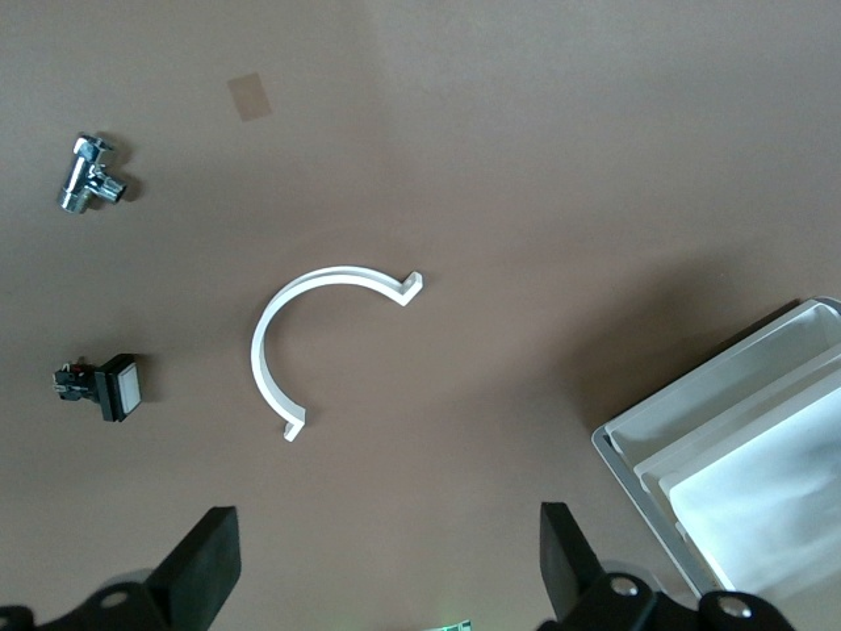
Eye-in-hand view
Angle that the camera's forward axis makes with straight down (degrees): 24
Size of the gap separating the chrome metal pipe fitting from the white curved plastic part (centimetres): 13
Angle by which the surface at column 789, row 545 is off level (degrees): 87
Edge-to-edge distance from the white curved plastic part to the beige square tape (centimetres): 12
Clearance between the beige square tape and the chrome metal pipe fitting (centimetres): 9
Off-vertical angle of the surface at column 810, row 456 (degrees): 81
